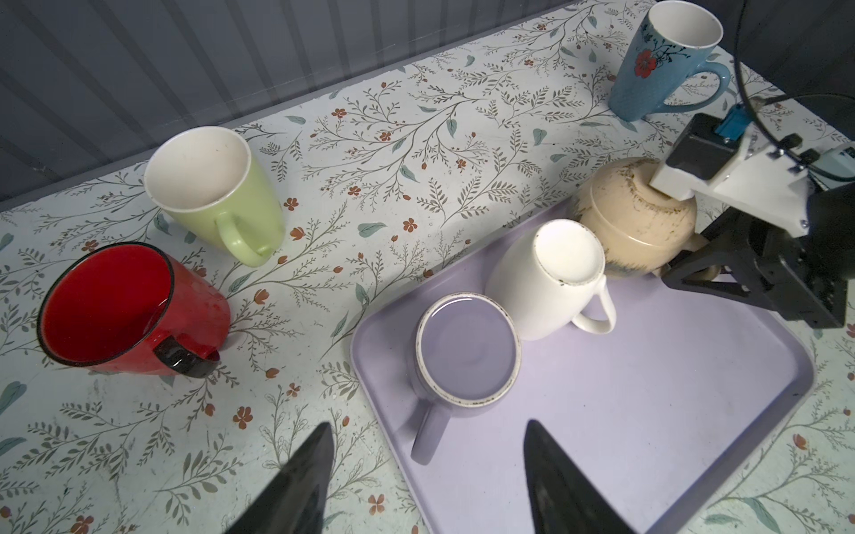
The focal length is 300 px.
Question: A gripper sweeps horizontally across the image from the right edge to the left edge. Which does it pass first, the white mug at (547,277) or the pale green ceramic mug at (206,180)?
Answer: the white mug

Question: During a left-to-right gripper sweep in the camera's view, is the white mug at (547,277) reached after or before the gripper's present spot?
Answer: after

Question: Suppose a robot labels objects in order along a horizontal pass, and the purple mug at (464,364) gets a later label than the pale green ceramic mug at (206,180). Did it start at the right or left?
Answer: left

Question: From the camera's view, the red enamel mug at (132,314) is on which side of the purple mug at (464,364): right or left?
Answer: left

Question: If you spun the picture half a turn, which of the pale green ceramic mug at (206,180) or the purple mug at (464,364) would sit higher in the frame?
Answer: the purple mug

